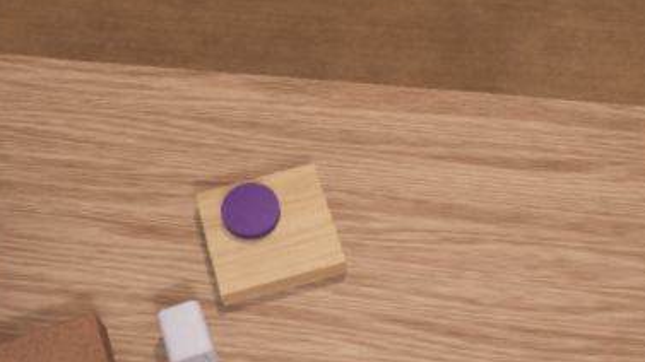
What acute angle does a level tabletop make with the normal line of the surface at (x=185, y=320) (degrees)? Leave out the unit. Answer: 90
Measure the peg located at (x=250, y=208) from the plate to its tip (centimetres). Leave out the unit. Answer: 0.8
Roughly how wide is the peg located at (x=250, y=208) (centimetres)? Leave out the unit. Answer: 3.5
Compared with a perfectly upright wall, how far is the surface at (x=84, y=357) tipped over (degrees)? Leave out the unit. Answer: 90
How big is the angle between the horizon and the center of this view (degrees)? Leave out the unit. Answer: 61
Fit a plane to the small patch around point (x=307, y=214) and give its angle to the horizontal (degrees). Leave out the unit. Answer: 0
